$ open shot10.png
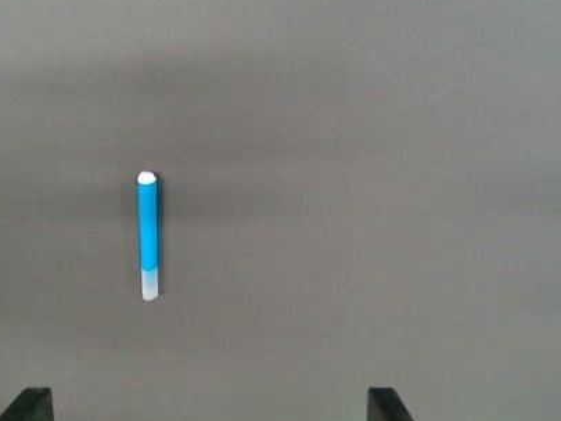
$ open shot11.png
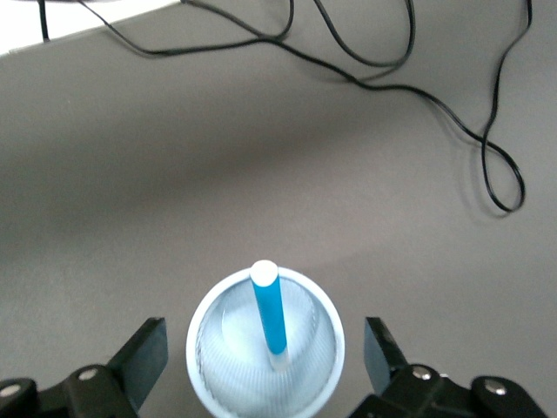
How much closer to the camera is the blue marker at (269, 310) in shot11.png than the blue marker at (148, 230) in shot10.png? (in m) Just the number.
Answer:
0.275
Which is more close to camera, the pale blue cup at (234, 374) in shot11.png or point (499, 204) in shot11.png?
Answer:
pale blue cup at (234, 374) in shot11.png
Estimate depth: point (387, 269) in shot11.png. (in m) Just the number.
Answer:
0.298
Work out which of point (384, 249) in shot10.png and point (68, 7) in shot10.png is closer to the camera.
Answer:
point (68, 7) in shot10.png
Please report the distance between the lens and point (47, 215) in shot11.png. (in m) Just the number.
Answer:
0.291
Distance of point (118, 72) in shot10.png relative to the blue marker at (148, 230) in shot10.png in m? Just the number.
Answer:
0.138
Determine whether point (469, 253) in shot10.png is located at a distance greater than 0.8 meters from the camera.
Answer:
No
